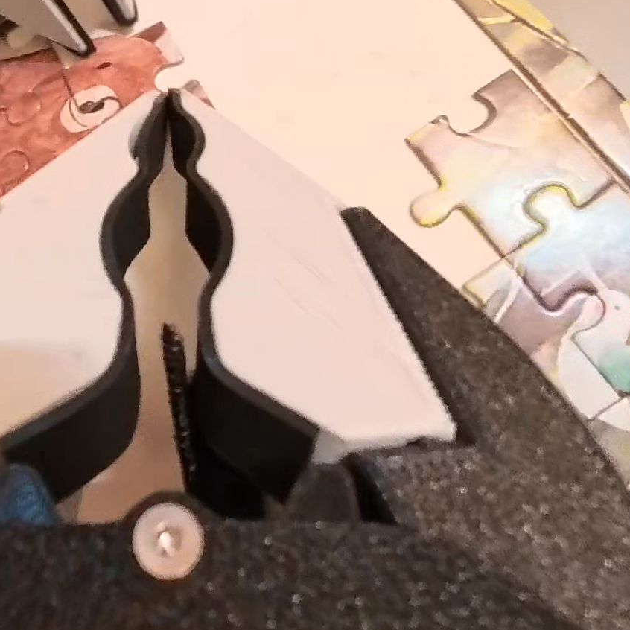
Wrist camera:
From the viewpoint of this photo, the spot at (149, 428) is 5.7 inches away.
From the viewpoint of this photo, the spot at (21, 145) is 5.6 inches away.
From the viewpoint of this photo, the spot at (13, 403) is 2.6 inches away.
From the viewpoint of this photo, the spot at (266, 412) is 2.8 inches away.
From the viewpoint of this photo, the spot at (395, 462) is 2.8 inches away.
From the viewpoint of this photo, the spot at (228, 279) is 3.3 inches away.
